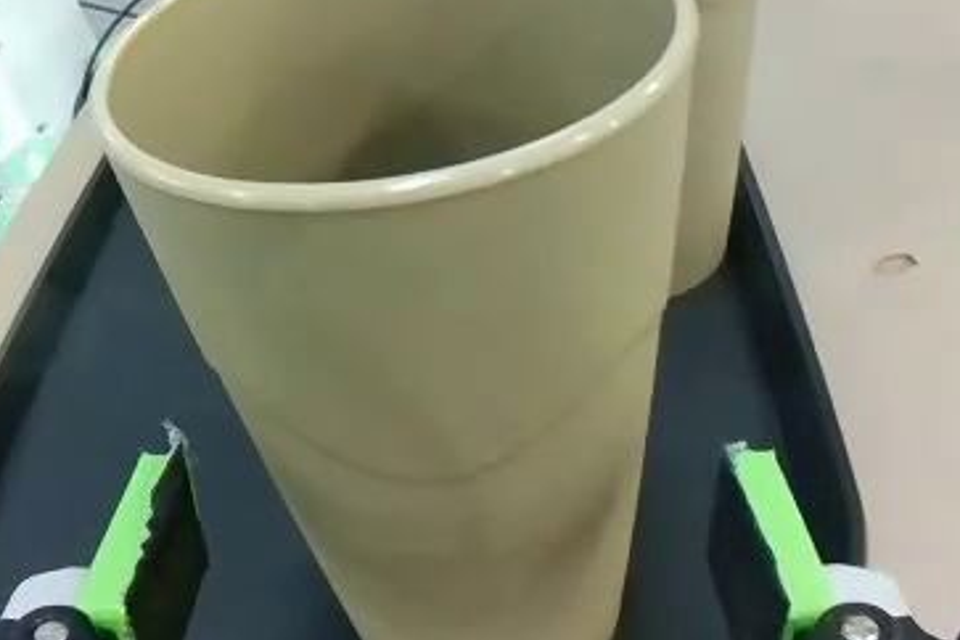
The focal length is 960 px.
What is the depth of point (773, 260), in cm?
29.0
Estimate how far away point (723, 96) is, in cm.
25.9
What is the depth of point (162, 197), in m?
0.11
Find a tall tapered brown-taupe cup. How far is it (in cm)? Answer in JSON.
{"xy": [395, 141], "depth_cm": 18.2}
